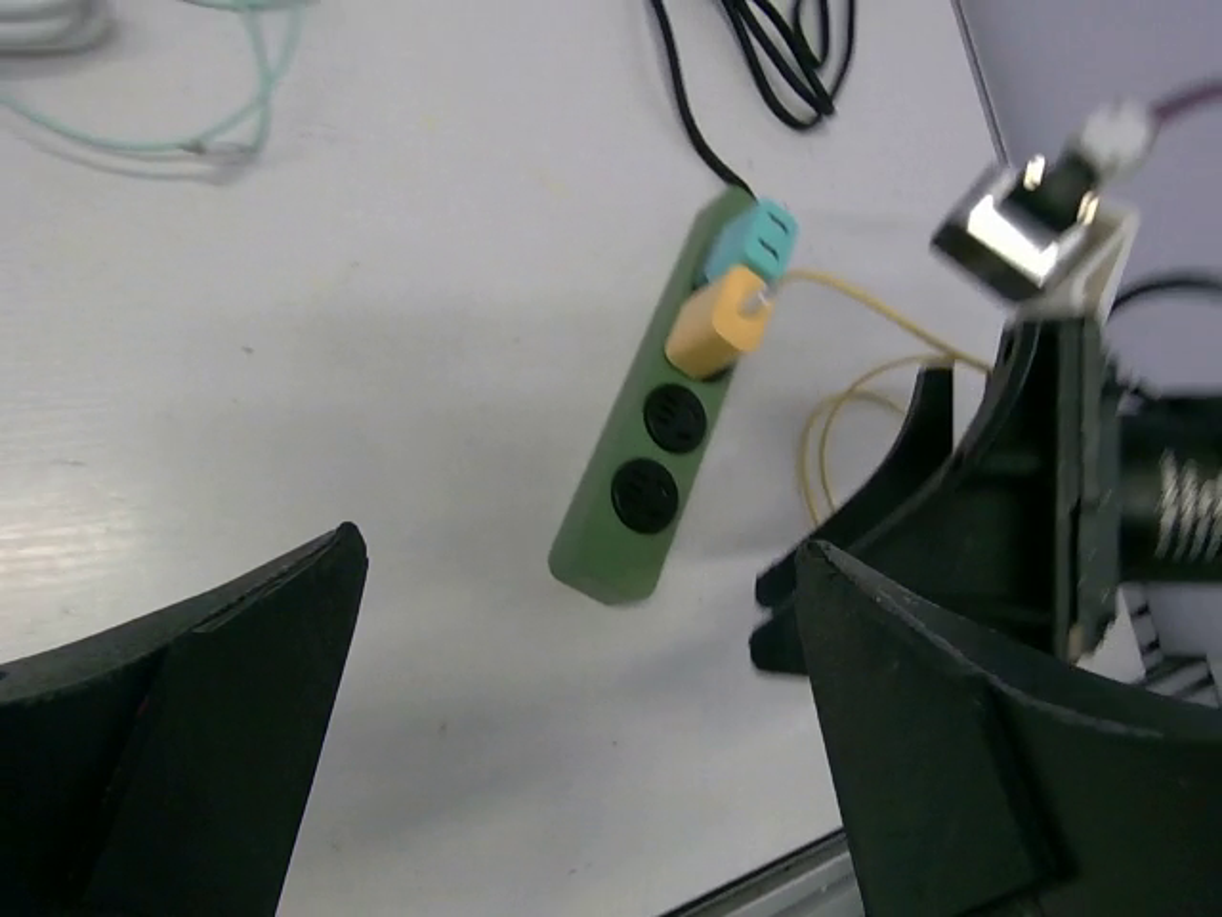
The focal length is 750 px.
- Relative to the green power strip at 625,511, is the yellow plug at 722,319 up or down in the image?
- up
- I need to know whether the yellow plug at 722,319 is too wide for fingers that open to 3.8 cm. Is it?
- yes
